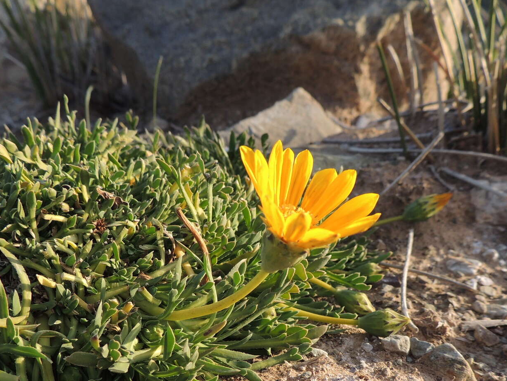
[INFO] the yellow daisy flower seen at <307, 200> camera distance: 256 mm.
[INFO] nearer of pixel <95, 203> and the grey rock seen at <291, 121>: Pixel <95, 203>.
[INFO] nearer the camera, the low green plant clump seen at <99, 277> or pixel <282, 65>: The low green plant clump seen at <99, 277>.
[INFO] estimated depth of pixel <75, 43>: 655 mm.
[INFO] pixel <207, 239> distance to camera: 297 mm.
[INFO] 3D dist the yellow daisy flower seen at <307, 200> to the grey rock seen at <291, 121>: 241 mm.
[INFO] the low green plant clump seen at <99, 277> to pixel <75, 43> straight line: 436 mm.
